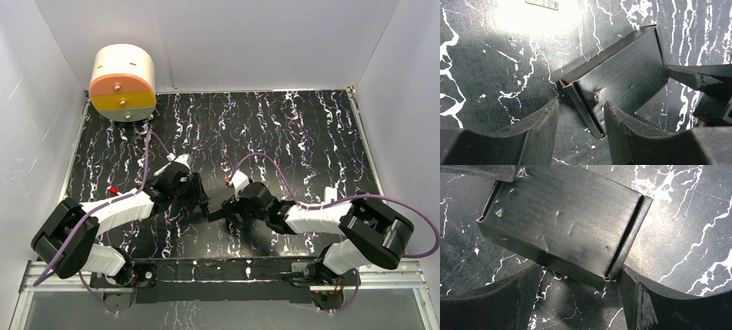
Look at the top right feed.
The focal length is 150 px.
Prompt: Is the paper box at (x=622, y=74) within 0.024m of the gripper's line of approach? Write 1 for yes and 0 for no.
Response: 0

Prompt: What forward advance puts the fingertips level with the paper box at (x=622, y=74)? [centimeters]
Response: 3.2

